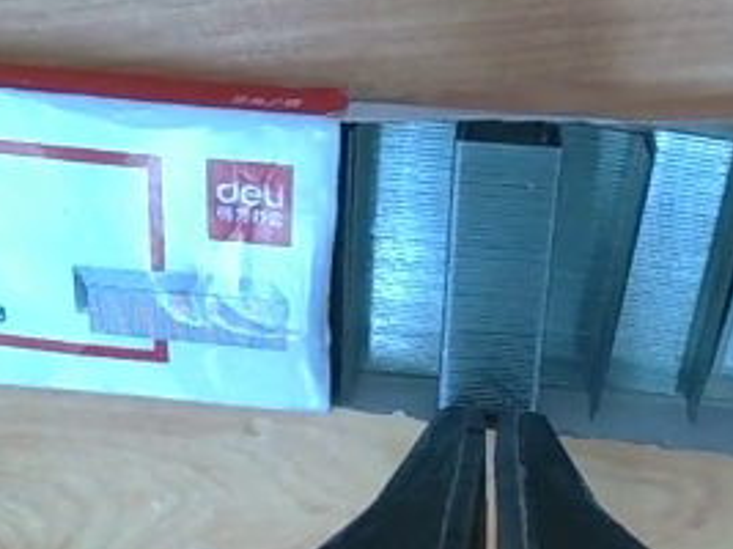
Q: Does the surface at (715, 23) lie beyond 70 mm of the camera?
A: yes
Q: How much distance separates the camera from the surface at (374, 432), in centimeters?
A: About 16.3 cm from the camera.
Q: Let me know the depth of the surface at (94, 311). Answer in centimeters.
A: Its depth is about 14.8 cm.
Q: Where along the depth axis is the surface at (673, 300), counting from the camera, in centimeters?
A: Approximately 14.5 cm.
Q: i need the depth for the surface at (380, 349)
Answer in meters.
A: Looks like 0.150 m.
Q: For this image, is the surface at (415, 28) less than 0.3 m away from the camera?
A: yes
